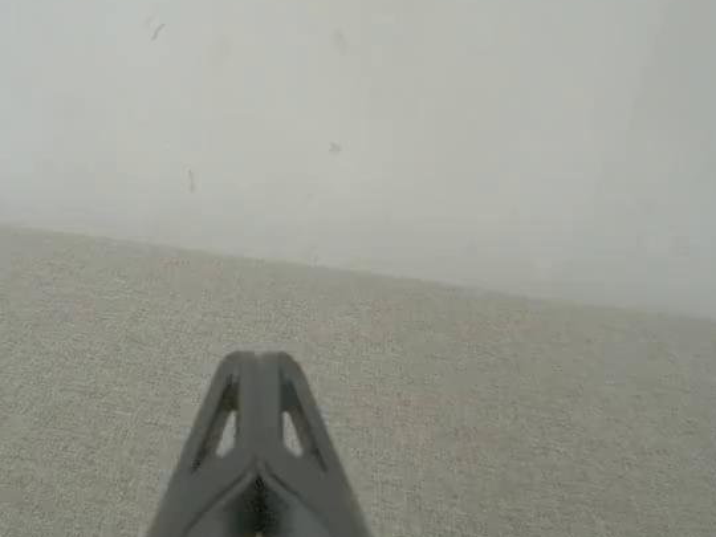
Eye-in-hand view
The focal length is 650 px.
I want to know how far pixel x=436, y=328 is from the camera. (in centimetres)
42.0 cm
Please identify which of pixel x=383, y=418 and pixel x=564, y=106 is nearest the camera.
pixel x=383, y=418
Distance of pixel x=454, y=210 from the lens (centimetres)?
59.6 cm
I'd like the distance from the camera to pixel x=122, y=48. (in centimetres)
52.3 cm
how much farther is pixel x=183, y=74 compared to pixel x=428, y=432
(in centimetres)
20.6 cm
